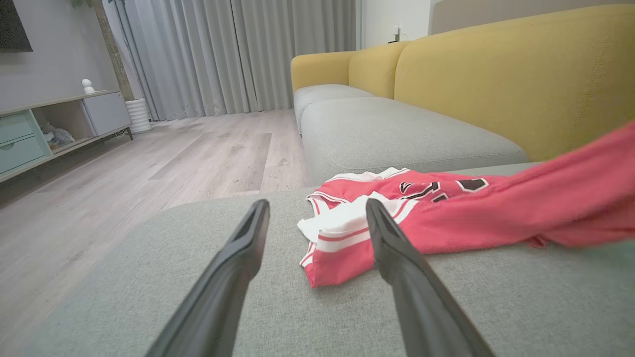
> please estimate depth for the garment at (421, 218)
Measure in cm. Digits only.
27.5
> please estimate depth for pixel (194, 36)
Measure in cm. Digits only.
303.9
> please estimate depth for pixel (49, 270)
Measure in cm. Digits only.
83.4
